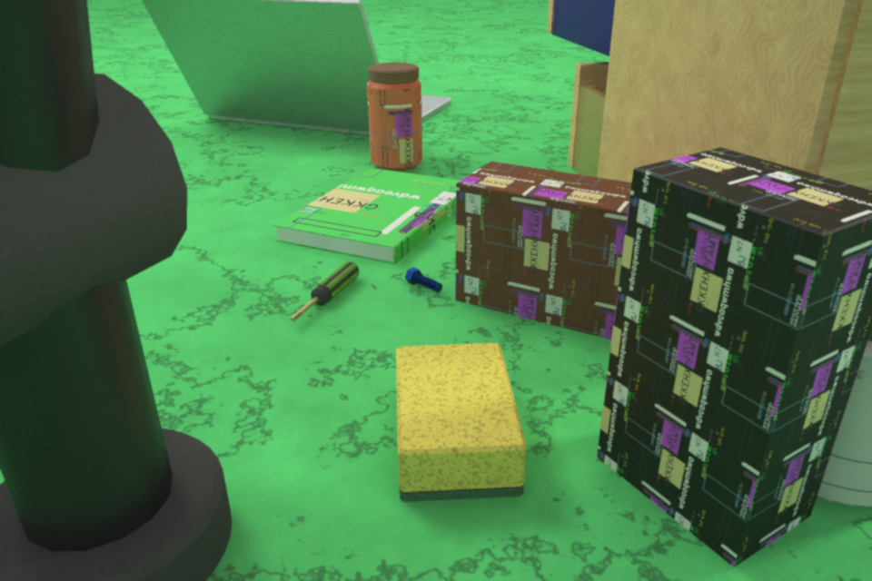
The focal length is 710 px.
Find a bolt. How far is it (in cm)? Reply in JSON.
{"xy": [421, 280], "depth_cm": 58.7}
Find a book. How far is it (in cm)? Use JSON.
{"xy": [372, 215], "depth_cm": 69.2}
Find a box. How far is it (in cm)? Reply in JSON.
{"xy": [736, 341], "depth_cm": 30.0}
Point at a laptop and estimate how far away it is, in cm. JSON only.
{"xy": [276, 61], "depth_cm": 94.9}
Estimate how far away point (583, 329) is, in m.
0.52
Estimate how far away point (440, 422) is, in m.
0.38
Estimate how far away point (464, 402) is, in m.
0.39
